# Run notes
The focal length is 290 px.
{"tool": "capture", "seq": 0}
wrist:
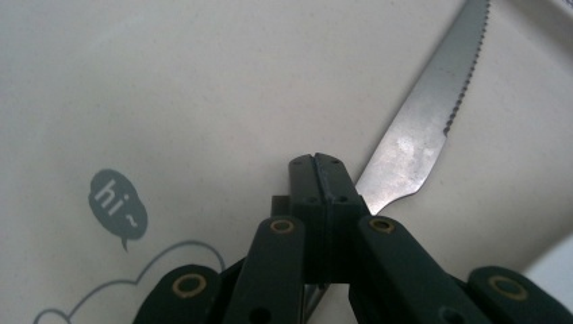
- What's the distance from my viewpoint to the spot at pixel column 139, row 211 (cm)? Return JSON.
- {"value_cm": 11.4}
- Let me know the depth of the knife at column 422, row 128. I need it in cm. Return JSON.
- {"value_cm": 11.5}
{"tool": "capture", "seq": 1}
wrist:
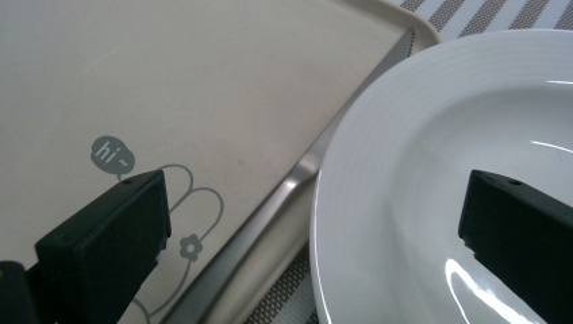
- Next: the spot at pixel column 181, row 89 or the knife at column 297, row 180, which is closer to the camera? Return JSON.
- {"value": "knife at column 297, row 180"}
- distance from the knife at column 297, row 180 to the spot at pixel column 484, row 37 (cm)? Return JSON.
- {"value_cm": 11.6}
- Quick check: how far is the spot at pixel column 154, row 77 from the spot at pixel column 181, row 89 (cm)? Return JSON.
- {"value_cm": 2.2}
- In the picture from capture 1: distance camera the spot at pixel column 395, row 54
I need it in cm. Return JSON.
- {"value_cm": 18.1}
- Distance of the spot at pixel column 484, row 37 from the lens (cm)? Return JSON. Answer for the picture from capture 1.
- {"value_cm": 14.4}
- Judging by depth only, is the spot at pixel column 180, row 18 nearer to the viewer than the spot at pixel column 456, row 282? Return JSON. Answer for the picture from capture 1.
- {"value": false}
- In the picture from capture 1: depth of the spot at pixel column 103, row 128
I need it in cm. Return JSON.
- {"value_cm": 17.1}
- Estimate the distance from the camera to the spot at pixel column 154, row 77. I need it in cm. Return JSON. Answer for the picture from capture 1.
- {"value_cm": 18.6}
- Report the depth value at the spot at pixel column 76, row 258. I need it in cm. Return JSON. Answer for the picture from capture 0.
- {"value_cm": 11.1}
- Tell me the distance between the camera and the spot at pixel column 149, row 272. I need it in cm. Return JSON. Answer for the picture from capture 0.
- {"value_cm": 10.9}
